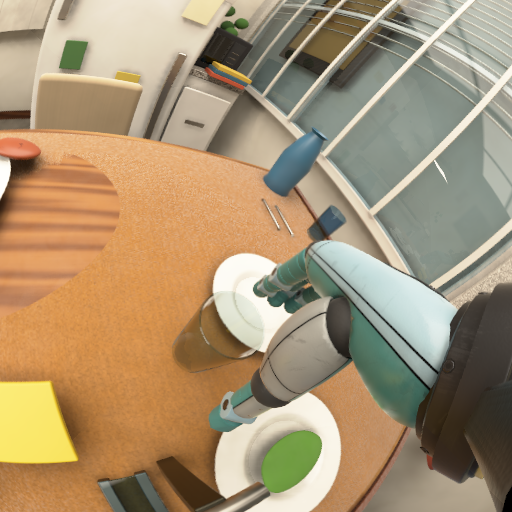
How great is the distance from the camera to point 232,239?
0.469 metres

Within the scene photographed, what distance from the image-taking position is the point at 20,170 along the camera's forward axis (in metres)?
0.238

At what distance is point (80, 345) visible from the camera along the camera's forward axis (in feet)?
0.660

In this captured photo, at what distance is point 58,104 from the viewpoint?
16.85 inches

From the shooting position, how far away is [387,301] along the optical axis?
0.065 meters

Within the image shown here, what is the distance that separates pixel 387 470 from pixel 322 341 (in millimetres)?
604

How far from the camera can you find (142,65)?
0.717 meters

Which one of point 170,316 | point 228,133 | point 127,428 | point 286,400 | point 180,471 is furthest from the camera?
point 228,133

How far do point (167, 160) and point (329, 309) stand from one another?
1.826ft

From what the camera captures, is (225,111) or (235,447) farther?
(225,111)

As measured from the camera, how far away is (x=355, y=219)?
2.786 feet

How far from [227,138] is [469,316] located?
1815 millimetres

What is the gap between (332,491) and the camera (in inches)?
8.80

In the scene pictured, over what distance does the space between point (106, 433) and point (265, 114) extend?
61.82 inches

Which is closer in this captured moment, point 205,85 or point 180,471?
point 180,471

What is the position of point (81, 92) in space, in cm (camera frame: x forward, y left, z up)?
(44.9, 59.8, 56.1)

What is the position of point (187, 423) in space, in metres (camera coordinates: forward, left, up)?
(0.220, 0.087, -0.214)

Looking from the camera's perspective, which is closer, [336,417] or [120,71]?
[336,417]

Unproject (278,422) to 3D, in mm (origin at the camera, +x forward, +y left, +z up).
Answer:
(276, -35, -256)

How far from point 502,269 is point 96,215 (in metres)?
0.957

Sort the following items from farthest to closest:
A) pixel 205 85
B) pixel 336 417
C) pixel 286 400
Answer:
pixel 205 85 > pixel 336 417 > pixel 286 400

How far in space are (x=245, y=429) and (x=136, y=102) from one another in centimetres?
97.4

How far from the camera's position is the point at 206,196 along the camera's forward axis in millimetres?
504
